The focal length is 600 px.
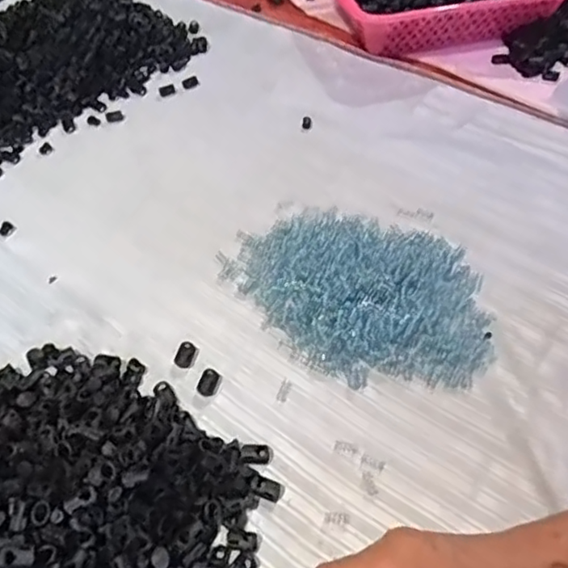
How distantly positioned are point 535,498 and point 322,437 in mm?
152

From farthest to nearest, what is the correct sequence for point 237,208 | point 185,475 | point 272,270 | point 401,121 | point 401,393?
point 401,121 > point 237,208 > point 272,270 > point 401,393 > point 185,475

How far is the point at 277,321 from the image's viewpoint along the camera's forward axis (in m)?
0.51

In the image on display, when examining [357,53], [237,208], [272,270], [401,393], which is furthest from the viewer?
[357,53]

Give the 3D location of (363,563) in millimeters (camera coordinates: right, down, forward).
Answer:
(42, 145, 320)

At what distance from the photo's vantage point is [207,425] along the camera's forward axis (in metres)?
0.46

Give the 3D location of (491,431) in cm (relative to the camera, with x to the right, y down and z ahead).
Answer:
(15.5, 10.9, 45.1)

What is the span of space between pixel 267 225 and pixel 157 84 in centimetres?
28.1

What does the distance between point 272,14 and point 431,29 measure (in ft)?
0.78

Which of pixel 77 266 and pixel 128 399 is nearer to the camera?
pixel 128 399

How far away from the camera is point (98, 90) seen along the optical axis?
2.394 ft

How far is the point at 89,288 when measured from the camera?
55.3 centimetres

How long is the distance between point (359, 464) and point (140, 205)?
0.34 meters

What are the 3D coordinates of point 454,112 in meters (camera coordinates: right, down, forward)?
(0.199, -0.200, 0.691)

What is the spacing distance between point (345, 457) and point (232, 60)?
0.54 meters

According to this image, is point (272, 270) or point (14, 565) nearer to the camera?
point (14, 565)

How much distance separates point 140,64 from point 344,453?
0.55 metres

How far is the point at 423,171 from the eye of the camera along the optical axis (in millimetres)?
625

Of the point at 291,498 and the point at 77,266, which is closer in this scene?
the point at 291,498

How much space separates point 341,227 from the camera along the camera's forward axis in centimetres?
57.0

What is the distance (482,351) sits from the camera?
49.1cm

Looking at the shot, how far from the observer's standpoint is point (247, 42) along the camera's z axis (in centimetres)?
80.5

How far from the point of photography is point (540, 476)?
427mm
